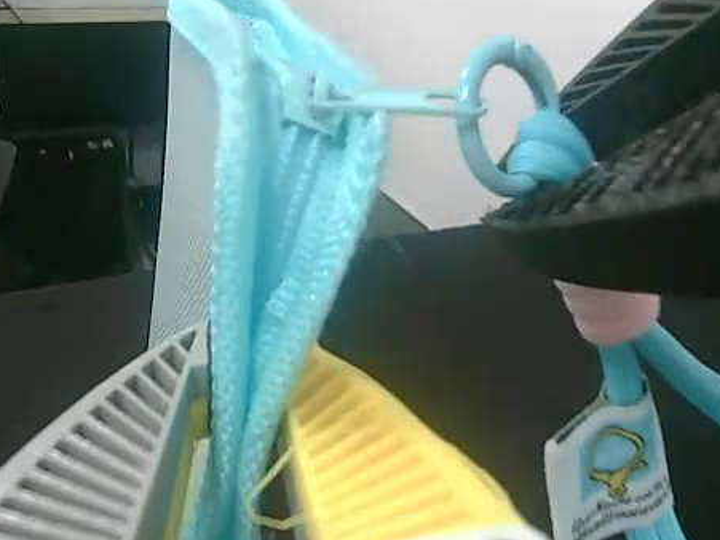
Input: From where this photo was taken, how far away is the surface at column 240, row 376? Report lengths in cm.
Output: 10.8
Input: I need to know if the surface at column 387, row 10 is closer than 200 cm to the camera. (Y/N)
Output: Y
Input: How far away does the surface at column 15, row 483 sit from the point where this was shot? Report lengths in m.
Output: 0.091
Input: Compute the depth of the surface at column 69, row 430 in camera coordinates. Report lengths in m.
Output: 0.101
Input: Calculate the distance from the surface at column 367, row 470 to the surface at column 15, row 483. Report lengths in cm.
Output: 4.6
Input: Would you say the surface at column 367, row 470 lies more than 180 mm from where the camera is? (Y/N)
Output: N
